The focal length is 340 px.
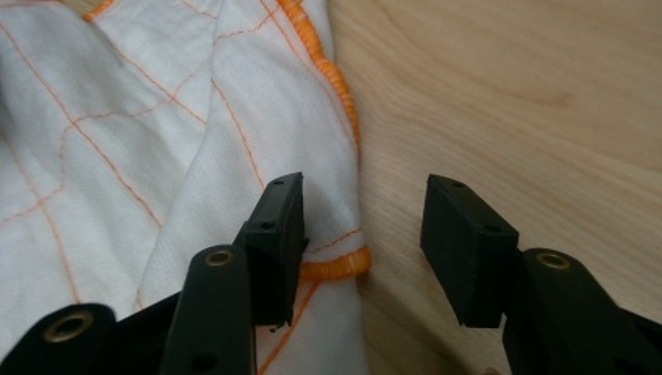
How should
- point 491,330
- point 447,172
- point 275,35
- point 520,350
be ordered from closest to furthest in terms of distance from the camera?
point 520,350 → point 491,330 → point 447,172 → point 275,35

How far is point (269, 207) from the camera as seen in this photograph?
0.245 feet

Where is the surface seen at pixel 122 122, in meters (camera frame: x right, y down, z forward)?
(-0.090, -0.028, 0.147)

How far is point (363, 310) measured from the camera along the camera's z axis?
104mm

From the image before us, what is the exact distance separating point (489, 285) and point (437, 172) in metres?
0.06

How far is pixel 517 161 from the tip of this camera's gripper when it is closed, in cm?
6.0

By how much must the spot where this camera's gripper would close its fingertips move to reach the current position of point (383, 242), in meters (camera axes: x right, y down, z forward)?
(0.009, 0.012, 0.000)

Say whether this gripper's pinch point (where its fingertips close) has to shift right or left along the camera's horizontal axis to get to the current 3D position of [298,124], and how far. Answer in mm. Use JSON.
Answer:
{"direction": "left", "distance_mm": 18}

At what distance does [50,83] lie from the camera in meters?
0.15

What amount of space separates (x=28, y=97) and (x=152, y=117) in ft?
0.19

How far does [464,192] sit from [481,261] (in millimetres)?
20

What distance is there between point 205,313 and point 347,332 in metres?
0.04

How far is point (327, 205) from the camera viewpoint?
0.10m

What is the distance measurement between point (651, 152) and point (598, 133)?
0.64 inches

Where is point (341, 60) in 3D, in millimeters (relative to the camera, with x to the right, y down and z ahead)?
(5, -56, 151)

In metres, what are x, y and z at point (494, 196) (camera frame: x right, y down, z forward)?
(0.055, 0.003, 0.115)

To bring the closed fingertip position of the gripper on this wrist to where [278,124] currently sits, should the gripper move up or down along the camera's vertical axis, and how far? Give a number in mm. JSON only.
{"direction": "up", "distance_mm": 26}

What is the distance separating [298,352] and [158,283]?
40 mm

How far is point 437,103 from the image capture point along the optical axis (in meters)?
0.13

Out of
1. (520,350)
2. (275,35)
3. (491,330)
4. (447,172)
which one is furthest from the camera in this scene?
(275,35)

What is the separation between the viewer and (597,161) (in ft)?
0.38

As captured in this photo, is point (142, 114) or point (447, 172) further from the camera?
point (142, 114)

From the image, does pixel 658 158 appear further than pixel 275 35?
No

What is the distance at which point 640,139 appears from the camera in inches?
4.60

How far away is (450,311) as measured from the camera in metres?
0.10

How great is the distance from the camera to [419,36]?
0.15 metres
